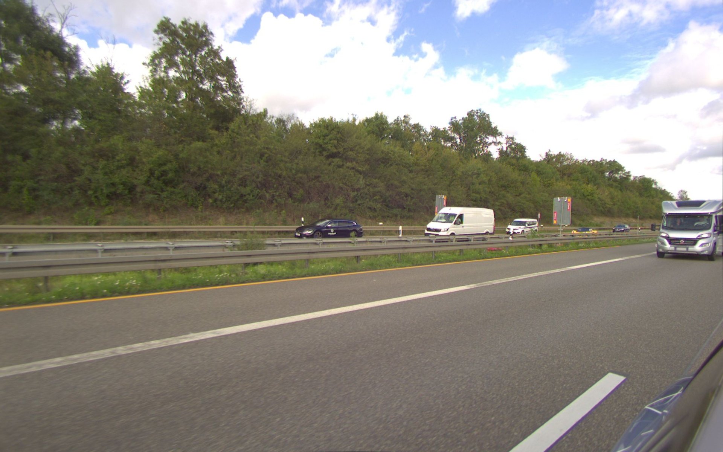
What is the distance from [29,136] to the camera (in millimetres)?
20477

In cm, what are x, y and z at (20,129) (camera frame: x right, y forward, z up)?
(-1861, 2072, 490)

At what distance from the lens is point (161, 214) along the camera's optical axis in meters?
23.0

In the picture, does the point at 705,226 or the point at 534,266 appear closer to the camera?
the point at 534,266

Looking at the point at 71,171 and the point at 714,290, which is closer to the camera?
the point at 714,290

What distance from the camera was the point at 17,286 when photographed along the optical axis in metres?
7.10

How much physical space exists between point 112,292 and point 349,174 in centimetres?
2829

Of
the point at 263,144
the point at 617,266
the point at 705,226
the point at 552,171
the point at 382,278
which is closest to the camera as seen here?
the point at 382,278

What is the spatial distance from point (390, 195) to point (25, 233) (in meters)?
27.4

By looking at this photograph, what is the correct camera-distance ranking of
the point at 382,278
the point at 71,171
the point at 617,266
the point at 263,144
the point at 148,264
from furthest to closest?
the point at 263,144
the point at 71,171
the point at 617,266
the point at 382,278
the point at 148,264

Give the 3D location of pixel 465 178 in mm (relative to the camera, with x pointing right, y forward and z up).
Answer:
(14561, 50217, 5594)

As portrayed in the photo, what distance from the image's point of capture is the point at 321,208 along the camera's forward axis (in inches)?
1226

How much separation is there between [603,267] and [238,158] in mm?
24824

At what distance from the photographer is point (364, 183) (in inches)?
1374

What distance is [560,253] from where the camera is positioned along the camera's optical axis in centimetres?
1868

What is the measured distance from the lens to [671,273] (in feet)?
37.3

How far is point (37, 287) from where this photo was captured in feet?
24.0

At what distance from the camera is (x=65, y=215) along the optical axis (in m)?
20.0

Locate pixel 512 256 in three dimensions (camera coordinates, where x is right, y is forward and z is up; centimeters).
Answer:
(703, 1687, -151)

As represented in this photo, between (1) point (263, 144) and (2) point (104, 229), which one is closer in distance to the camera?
(2) point (104, 229)

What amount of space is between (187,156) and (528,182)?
177 ft

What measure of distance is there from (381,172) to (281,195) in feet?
41.1

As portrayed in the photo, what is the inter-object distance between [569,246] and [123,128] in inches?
1152
